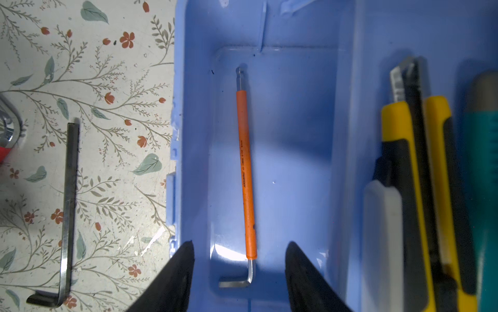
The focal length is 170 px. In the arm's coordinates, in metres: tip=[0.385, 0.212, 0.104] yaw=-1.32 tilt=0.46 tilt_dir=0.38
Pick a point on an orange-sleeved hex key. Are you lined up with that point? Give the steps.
Orange-sleeved hex key: pixel (246, 175)
Going straight down, the gripper lands at: (243, 204)
Error right in the picture ≈ 0.004 m
Error up in the picture ≈ 0.027 m
Picture right, in the arm's axes = (cos(yaw), sin(yaw)) = (cos(-1.32), sin(-1.32)) = (0.248, -0.969)
Picture up, in the arm's axes = (-sin(yaw), cos(yaw)) = (0.969, 0.248)
Move = error right × picture right + error up × picture up = 0.004 × (0.248, -0.969) + 0.027 × (0.969, 0.248) = (0.027, 0.003) m
New position = tip + move = (0.385, 0.212) + (0.027, 0.003) = (0.412, 0.215) m
Length of the move = √(0.027² + 0.003²) = 0.027 m
Lined up (within 0.02 m)? 0.027 ≥ 0.02, so no
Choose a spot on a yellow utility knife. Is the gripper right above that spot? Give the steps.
Yellow utility knife: pixel (416, 189)
Going straight down, the gripper lands at: (243, 204)
Error right in the picture ≈ 0.092 m
Error up in the picture ≈ 0.032 m
Picture right, in the arm's axes = (cos(yaw), sin(yaw)) = (cos(-1.32), sin(-1.32)) = (0.248, -0.969)
Picture up, in the arm's axes = (-sin(yaw), cos(yaw)) = (0.969, 0.248)
Move = error right × picture right + error up × picture up = 0.092 × (0.248, -0.969) + 0.032 × (0.969, 0.248) = (0.054, -0.081) m
New position = tip + move = (0.385, 0.212) + (0.054, -0.081) = (0.439, 0.131) m
Length of the move = √(0.054² + (-0.081)²) = 0.097 m
Lined up (within 0.02 m)? 0.097 ≥ 0.02, so no
